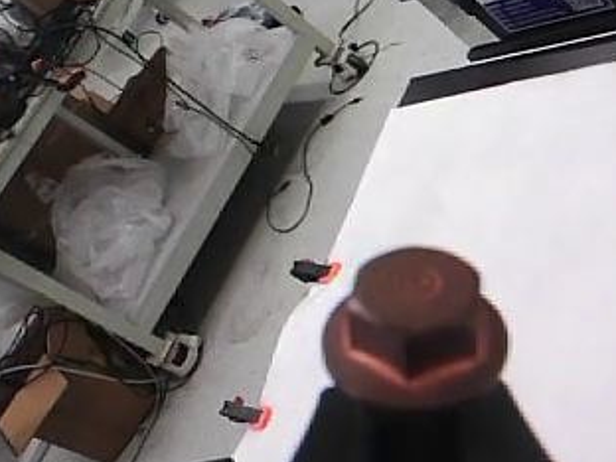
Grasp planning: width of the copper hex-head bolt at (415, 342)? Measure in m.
0.018 metres
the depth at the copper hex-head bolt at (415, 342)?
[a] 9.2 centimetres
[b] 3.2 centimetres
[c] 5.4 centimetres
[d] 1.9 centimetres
[a]
